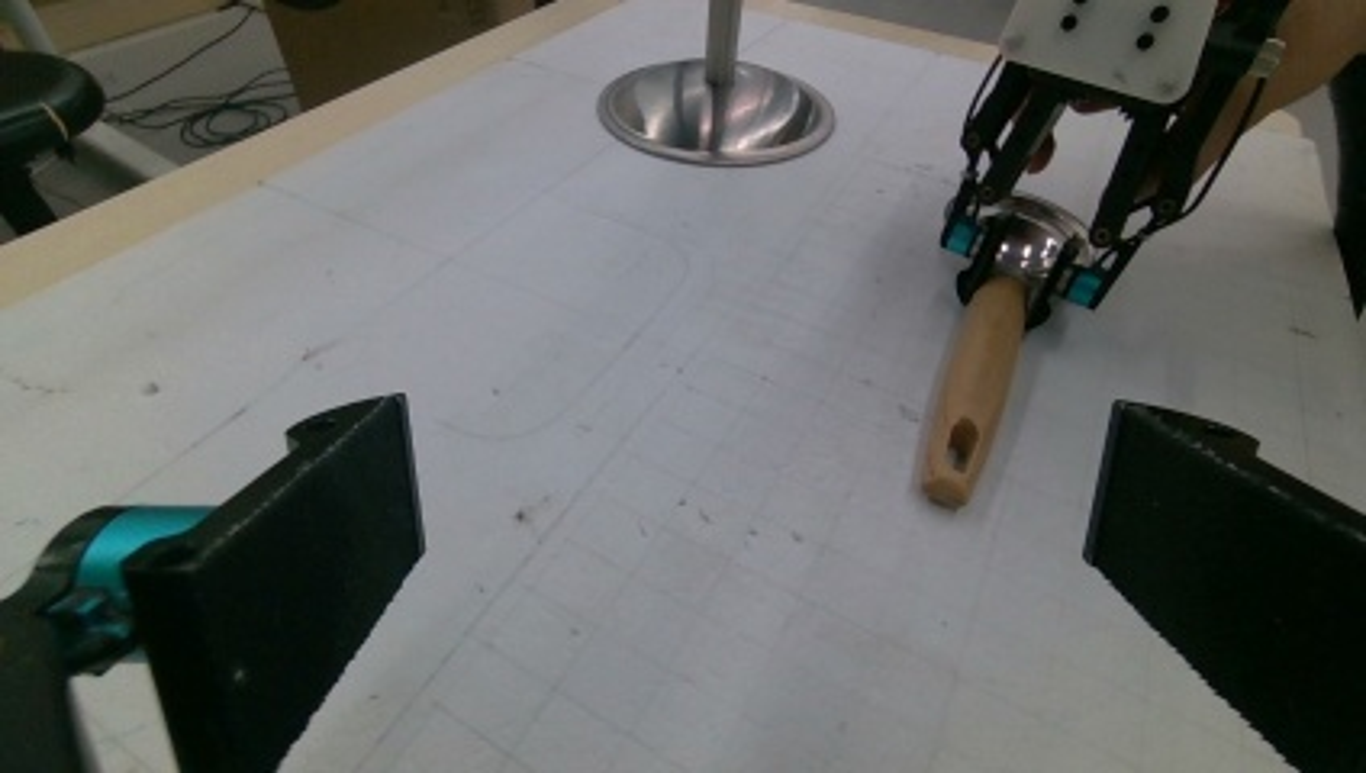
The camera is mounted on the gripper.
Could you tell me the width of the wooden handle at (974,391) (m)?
0.021 m
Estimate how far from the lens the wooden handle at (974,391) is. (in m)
0.253 m
